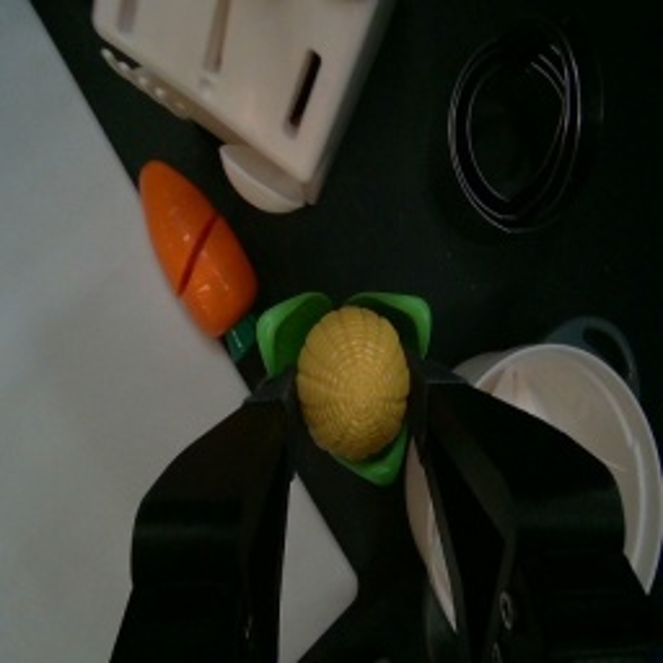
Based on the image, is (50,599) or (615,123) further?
(615,123)

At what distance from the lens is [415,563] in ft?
0.724

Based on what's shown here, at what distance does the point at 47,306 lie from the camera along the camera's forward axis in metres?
0.201

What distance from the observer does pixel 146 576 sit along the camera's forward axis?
7.0cm

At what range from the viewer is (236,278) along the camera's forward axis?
19.1cm

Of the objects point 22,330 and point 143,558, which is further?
point 22,330

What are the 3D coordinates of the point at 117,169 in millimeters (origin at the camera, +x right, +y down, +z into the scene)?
(-111, -62, 207)

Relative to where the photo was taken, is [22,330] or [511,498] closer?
[511,498]

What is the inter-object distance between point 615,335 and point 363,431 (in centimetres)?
19.4

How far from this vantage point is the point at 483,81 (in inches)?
8.11

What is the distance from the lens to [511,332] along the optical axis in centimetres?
23.2

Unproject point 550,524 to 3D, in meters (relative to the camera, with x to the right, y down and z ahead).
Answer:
(0.038, 0.026, 0.071)

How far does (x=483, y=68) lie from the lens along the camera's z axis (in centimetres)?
20.5

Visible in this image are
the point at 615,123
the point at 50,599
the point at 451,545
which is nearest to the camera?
the point at 451,545

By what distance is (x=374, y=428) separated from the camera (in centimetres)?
12.3

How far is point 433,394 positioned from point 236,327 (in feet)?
0.385

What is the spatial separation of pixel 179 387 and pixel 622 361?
25.0 cm

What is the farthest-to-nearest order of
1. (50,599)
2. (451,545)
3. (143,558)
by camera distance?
(50,599), (451,545), (143,558)

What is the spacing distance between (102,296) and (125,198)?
4.0 cm

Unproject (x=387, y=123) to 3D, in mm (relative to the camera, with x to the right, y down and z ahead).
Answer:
(30, -87, 227)

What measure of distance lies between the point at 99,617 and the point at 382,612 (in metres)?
0.143

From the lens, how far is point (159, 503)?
0.239ft

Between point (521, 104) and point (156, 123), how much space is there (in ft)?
0.673
